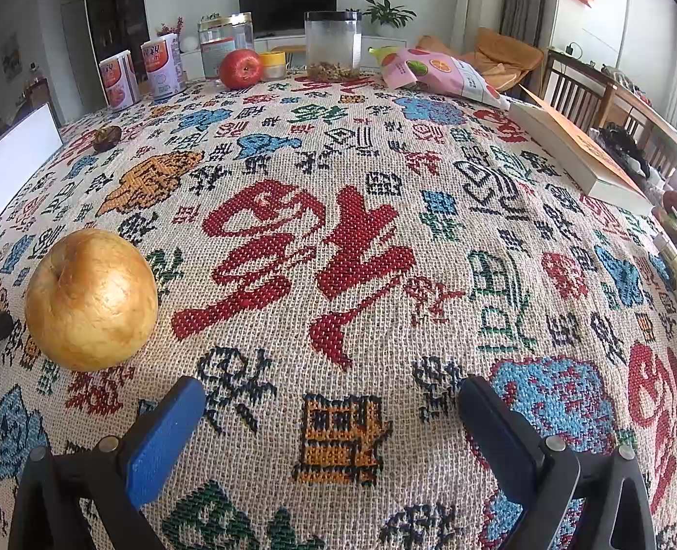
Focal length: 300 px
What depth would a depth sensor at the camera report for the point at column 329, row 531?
0.072 meters
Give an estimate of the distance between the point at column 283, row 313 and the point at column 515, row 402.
0.107 meters
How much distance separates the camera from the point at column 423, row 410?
0.102 meters
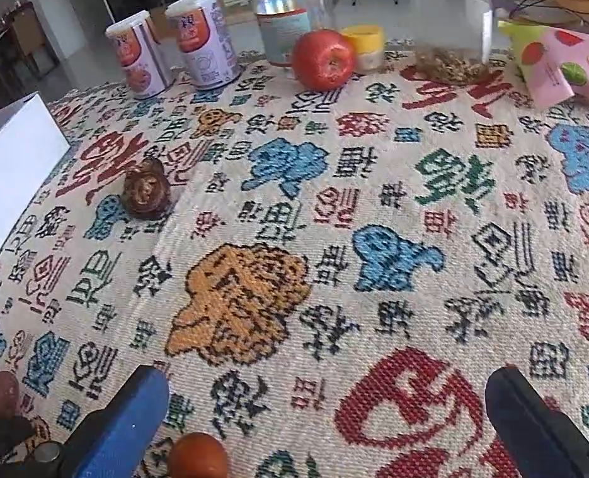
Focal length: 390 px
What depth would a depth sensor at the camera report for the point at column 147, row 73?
0.470 meters
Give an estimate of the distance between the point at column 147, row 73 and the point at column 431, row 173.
0.404 meters
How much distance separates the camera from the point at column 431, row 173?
0.275 meters
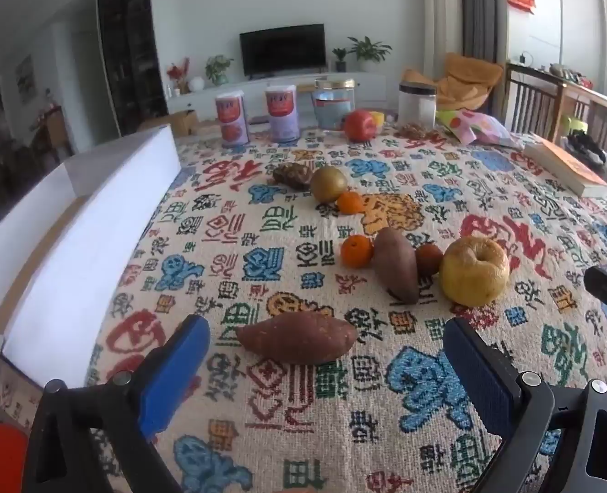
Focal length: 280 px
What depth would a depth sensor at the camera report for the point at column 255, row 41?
2.290 meters
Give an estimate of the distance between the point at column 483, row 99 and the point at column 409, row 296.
1.994 meters
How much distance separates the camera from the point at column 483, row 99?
1.468 meters
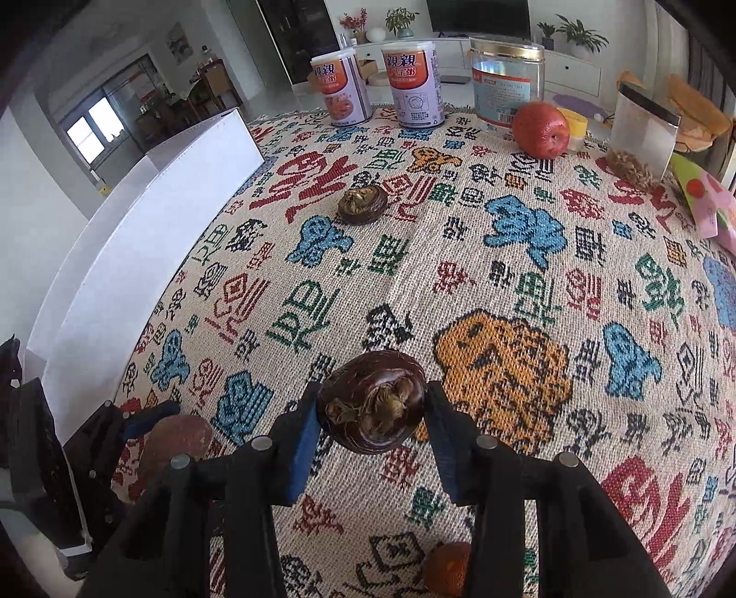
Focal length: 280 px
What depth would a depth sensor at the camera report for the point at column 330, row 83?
0.283 meters
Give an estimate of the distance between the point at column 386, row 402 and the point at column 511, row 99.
0.328 meters
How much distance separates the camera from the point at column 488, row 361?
0.153 meters
